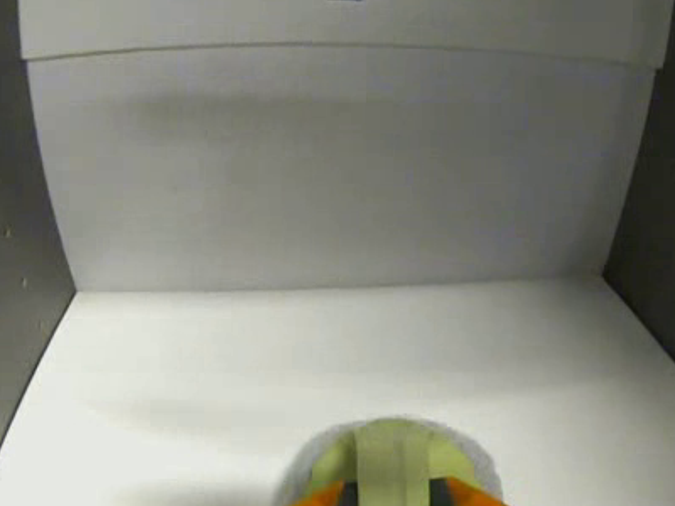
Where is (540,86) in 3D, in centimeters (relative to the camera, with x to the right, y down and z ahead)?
(11.2, -10.5, 27.3)

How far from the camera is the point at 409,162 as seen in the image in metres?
0.296

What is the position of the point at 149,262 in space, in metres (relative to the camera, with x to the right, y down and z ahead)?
(-0.117, 0.007, 0.322)

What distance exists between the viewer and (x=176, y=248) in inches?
12.49

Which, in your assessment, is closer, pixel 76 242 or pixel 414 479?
pixel 414 479

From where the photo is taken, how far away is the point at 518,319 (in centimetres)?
31.8

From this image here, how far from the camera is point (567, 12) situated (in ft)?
0.810

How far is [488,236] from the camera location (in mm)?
329

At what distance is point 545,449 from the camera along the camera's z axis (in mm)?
227

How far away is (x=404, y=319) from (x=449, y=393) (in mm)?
68

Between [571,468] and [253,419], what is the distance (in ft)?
0.499

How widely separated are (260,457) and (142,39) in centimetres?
23.7

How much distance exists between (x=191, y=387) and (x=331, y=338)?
0.085 metres

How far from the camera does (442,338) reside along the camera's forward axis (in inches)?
11.91

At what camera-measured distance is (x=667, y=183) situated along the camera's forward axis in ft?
0.882

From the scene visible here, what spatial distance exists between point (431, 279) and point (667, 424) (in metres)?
0.180

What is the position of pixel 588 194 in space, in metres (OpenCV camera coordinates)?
(0.159, -0.041, 0.315)

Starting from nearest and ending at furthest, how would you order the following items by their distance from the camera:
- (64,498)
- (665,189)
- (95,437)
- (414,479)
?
(414,479) < (64,498) < (95,437) < (665,189)

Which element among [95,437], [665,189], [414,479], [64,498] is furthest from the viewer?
[665,189]

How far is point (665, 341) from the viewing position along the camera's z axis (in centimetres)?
27.8

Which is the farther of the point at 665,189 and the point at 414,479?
the point at 665,189

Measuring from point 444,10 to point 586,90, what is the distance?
99 millimetres

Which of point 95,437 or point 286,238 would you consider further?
point 286,238
